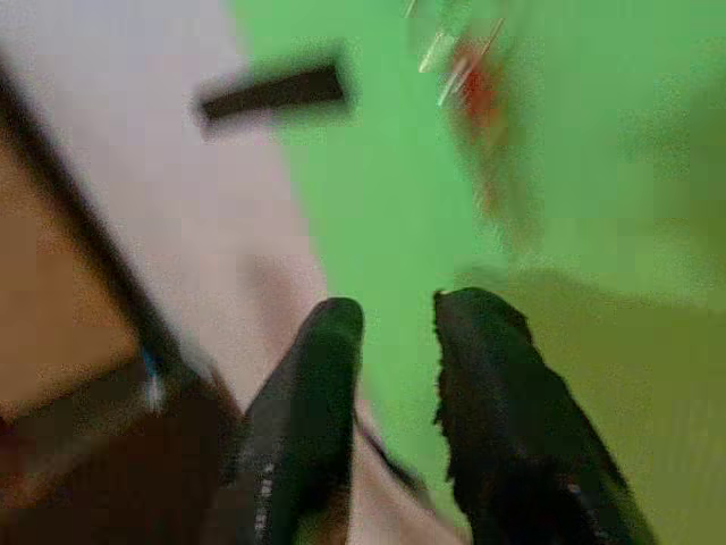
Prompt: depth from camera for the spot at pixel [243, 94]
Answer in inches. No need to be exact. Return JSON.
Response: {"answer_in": 7}

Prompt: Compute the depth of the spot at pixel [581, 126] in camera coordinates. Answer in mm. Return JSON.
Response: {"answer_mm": 78}

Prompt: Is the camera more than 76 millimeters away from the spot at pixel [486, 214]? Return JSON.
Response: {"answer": true}

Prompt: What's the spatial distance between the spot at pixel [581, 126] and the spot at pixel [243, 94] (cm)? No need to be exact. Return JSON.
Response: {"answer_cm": 13}

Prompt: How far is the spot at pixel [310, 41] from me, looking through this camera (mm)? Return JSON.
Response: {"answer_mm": 124}

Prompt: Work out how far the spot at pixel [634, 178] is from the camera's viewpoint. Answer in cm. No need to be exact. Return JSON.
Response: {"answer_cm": 8}

